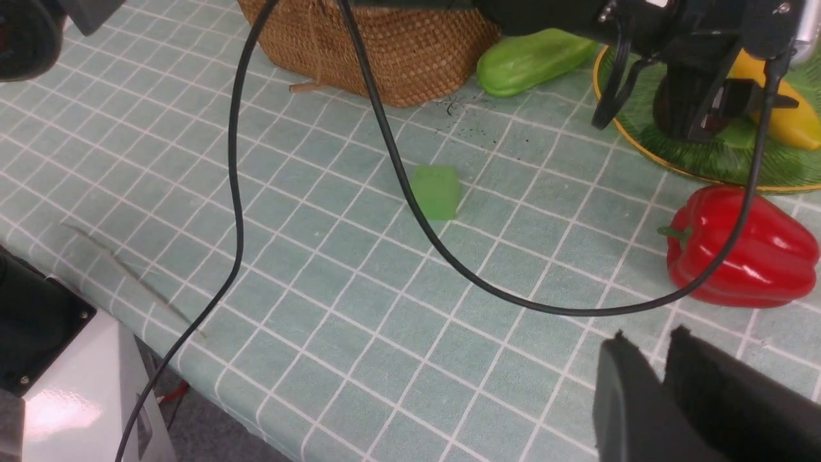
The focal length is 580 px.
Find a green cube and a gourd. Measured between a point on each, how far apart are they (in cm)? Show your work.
Green cube: at (437, 190), depth ≈ 48.5 cm
Gourd: at (532, 57), depth ≈ 53.0 cm
Difference in the image plane ≈ 15.3 cm
Depth difference = 53.0 − 48.5 = 4.5 cm
Total distance = √(difference in the image plane² + depth difference²) = √(15.3² + 4.5²) = 15.9 cm
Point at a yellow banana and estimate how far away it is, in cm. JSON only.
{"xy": [785, 121], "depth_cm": 45.4}
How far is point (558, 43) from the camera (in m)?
0.532
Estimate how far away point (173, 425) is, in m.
1.331
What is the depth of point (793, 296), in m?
0.375
